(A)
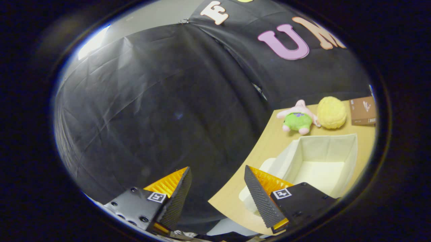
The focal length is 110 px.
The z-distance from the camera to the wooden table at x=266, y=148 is 52.9 cm.
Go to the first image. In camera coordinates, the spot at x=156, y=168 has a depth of 44.1 cm.
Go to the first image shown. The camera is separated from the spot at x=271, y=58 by 59.2 cm.
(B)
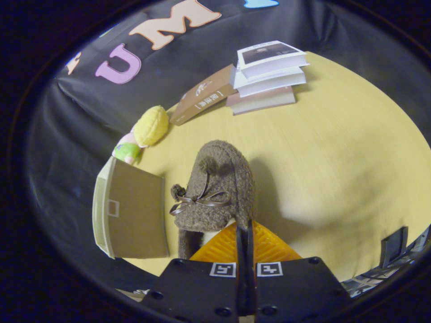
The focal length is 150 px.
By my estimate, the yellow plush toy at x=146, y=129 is 49.4 cm from the camera.
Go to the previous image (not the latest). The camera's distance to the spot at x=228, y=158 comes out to 63.6 cm.
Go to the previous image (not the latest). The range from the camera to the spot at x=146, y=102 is 44.1 cm.
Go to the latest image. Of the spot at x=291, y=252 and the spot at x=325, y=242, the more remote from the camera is the spot at x=325, y=242.
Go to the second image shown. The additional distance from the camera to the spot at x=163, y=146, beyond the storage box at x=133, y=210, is 22.5 cm.
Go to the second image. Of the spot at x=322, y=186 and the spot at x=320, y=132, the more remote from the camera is the spot at x=320, y=132.
